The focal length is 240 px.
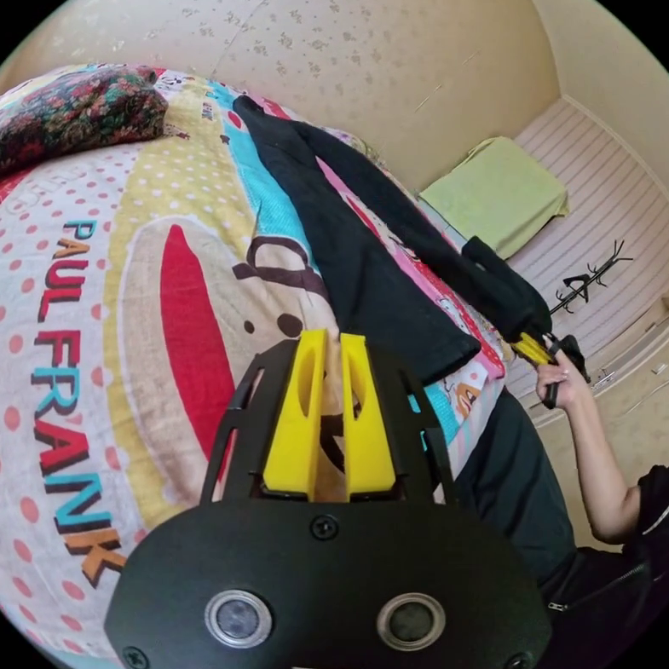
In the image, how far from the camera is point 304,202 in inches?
12.12

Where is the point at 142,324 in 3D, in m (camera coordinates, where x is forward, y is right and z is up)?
(0.106, -0.104, 0.006)

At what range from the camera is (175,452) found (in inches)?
3.35

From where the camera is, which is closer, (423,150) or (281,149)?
(281,149)

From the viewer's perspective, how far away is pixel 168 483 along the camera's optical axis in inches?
2.96

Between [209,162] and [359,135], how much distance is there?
1.90 m

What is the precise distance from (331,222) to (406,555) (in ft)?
1.10

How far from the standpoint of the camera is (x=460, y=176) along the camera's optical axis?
1.99 metres

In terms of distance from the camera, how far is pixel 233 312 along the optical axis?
0.15 meters

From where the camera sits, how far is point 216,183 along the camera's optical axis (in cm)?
23.6

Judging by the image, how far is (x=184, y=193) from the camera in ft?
0.63

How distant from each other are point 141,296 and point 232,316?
0.06m

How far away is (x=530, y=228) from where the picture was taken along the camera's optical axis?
171.6cm

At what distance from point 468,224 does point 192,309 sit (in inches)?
100.72

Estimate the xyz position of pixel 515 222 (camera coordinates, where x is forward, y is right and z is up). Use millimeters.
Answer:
(1716, 1657, 1047)

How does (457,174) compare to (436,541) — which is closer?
(436,541)

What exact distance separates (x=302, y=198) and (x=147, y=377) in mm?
311

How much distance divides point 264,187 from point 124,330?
0.30 m

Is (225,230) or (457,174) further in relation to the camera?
(457,174)

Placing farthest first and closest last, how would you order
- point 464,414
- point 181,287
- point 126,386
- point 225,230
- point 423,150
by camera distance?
point 423,150, point 464,414, point 225,230, point 181,287, point 126,386

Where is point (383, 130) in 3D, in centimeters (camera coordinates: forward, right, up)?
(155.4, 39.1, 168.0)

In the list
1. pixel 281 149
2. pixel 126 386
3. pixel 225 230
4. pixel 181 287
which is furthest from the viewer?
pixel 281 149

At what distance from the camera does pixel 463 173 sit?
1.97 metres
